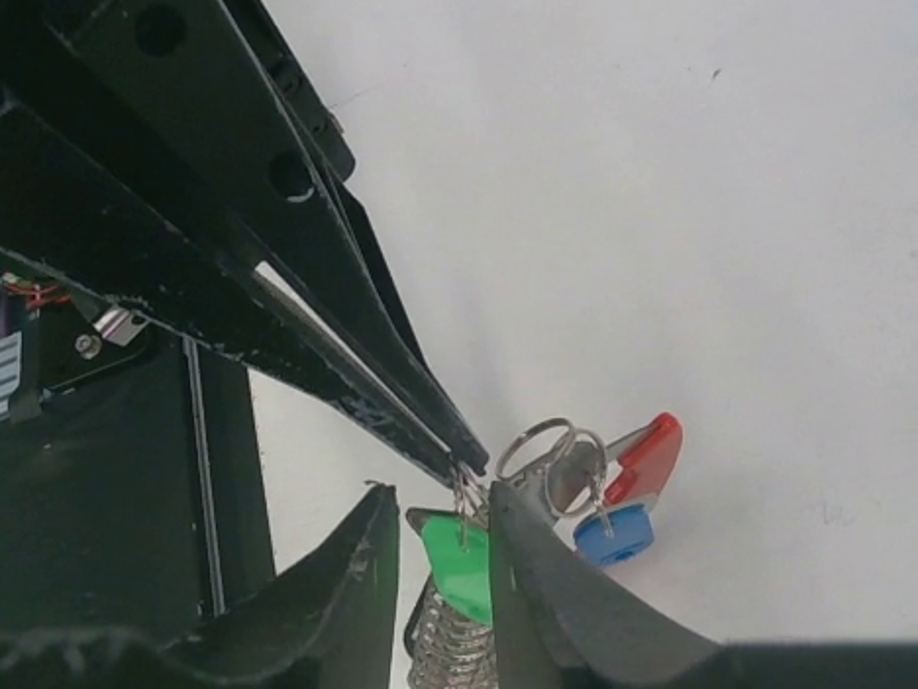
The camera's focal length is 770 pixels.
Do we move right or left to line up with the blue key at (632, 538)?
right

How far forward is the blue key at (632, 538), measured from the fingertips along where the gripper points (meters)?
about 0.029 m

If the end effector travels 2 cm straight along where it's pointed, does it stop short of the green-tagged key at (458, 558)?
no

